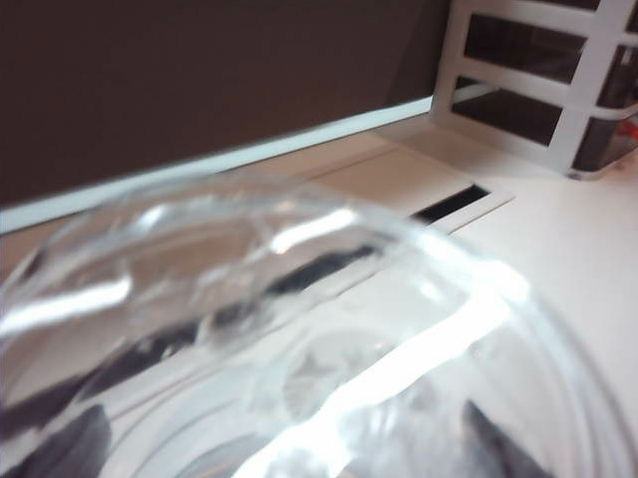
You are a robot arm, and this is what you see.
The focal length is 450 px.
### the depth at the cup at pixel (298, 328)? Round it. Use a full sentence.
In camera coordinates, the cup at pixel (298, 328) has a depth of 22cm.

### Identify the one closer to the camera: the surface at (494, 216) or the surface at (363, 414). Use a full sentence.
Measured from the camera, the closer of the surface at (494, 216) and the surface at (363, 414) is the surface at (363, 414).

### Is the surface at (58, 277) at less than 50cm from the camera?
yes

